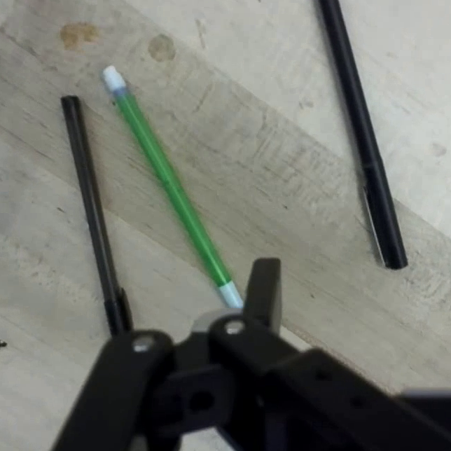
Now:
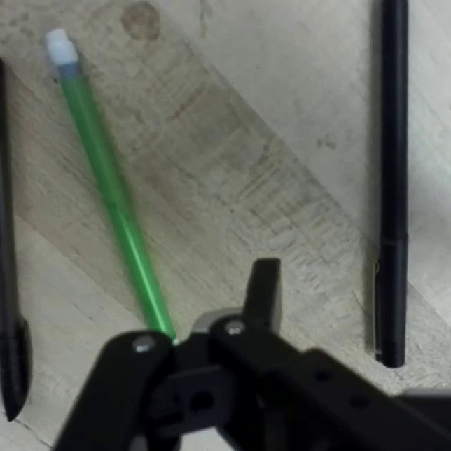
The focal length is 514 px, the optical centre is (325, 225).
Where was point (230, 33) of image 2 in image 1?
[221, 41]
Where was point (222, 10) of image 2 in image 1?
[213, 27]
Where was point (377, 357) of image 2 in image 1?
[387, 266]
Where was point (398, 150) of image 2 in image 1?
[355, 94]
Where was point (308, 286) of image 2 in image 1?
[320, 218]
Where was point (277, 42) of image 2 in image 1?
[254, 39]
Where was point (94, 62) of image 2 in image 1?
[136, 85]
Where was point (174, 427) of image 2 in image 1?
on the gripper
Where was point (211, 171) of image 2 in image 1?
[229, 144]
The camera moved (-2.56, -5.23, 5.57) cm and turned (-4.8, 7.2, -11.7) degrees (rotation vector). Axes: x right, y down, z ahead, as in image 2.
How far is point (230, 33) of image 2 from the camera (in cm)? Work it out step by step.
Match in image 1: (221, 41)
Lens distortion: small
With the camera's turn undone = (221, 41) rotated by (4.8, -7.2, 11.7) degrees = (194, -41)
Parallax in y = -41 - 33 = -74 px
Pixels from centre = -41 - 225 = -266 px
Depth = (focal length * move down - pixels from centre * move ahead) / parallax = (514 * (-5.23) - (-266) * 5.57) / (-74) = (-2688.22 - (-1481.62)) / (-74) = -1206.6 / (-74) = 16.3 cm
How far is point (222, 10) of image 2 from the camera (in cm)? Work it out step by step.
Match in image 1: (213, 27)
Lens distortion: small
With the camera's turn undone = (213, 27) rotated by (4.8, -7.2, 11.7) degrees = (189, -58)
Parallax in y = -58 - 10 = -68 px
Pixels from centre = -58 - 225 = -283 px
Depth = (focal length * move down - pixels from centre * move ahead) / parallax = (514 * (-5.23) - (-283) * 5.57) / (-68) = (-2688.22 - (-1576.31)) / (-68) = -1111.91 / (-68) = 16.4 cm
